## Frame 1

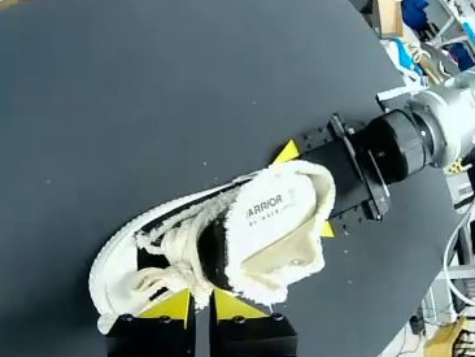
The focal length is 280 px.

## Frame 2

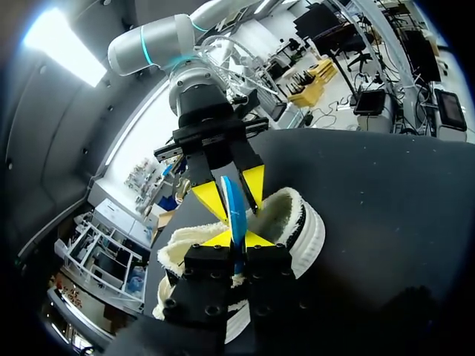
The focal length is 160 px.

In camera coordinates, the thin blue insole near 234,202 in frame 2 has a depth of 9.3 cm.
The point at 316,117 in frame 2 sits 161.2 cm from the camera.
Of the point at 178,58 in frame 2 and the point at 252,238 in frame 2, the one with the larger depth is the point at 178,58 in frame 2.
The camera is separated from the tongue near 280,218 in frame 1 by 28.4 cm.
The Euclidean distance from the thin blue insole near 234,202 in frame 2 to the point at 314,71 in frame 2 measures 262.1 cm.
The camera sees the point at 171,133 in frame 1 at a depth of 28.3 cm.
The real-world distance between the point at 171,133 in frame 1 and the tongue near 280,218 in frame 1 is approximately 14.5 cm.
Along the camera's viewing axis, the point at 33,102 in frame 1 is 22.9 cm out.
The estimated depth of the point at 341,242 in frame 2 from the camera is 11.2 cm.
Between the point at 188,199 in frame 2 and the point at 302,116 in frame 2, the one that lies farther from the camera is the point at 302,116 in frame 2.
